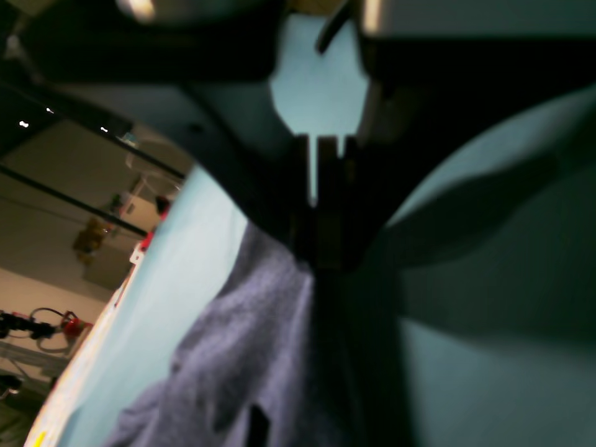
Input: Which object has the greater depth, the spot at 187,284 or the spot at 128,304?
1) the spot at 187,284 2) the spot at 128,304
Output: 2) the spot at 128,304
Input: Please tell me the depth of the spot at 375,290 as seen from the camera.
1) 6.5 cm 2) 9.8 cm 3) 14.7 cm
Output: 2) 9.8 cm
Input: Tell me how far into the scene the spot at 23,262 sits, measured from the camera.
1) 138.2 cm 2) 209.5 cm 3) 317.8 cm 4) 91.1 cm
Output: 3) 317.8 cm
Input: Please report the distance between the lens and the spot at 1,182.
1) 1092.1 cm 2) 348.6 cm 3) 617.0 cm 4) 196.9 cm
Output: 2) 348.6 cm
